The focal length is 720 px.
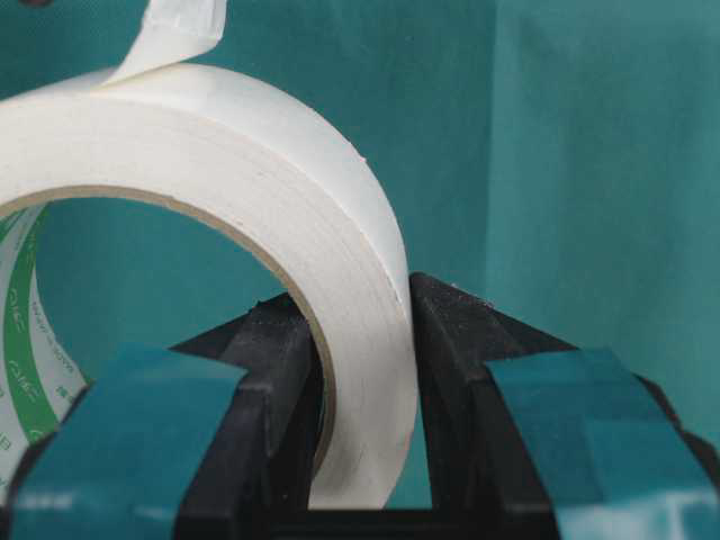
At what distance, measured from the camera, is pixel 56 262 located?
0.302m

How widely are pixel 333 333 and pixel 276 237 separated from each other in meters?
0.020

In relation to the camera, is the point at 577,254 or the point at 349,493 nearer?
the point at 349,493

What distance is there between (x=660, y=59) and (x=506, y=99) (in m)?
0.065

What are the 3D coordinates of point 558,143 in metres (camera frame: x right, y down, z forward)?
(0.089, -0.051, 0.300)

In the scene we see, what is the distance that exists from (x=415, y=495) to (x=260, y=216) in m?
0.242

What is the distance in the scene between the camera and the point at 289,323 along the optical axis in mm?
119

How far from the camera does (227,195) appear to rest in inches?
4.57

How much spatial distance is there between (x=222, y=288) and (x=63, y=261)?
0.221ft

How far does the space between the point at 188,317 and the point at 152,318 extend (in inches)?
0.61

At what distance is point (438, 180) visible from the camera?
303 millimetres

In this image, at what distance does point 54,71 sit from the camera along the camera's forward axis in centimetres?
28.9

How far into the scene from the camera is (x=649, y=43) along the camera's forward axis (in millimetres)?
294

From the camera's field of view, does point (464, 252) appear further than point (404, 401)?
Yes

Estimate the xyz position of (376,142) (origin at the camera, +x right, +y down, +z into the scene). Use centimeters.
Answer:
(1.2, -5.1, 30.0)

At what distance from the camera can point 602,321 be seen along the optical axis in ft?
1.040

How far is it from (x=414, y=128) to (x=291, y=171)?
0.636 ft

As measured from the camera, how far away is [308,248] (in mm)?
120

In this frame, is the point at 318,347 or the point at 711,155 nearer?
the point at 318,347

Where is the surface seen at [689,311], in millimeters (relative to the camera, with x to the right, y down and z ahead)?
(152, 20, 316)

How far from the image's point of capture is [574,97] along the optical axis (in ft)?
0.975
